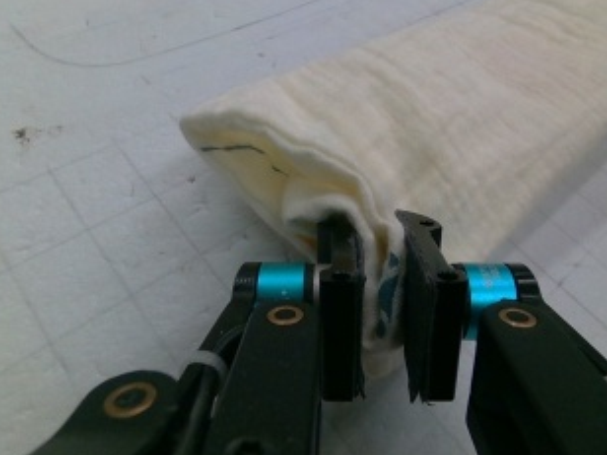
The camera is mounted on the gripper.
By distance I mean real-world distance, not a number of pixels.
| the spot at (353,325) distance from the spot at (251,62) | 0.124 meters. |
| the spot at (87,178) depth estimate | 0.129 meters. |
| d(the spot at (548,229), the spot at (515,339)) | 0.091 meters. |
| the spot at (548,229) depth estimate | 0.137 meters. |
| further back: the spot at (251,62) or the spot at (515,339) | The spot at (251,62). |
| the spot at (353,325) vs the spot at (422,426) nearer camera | The spot at (353,325). |
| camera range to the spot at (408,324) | 0.087 meters. |
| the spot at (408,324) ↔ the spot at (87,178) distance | 0.100 meters. |
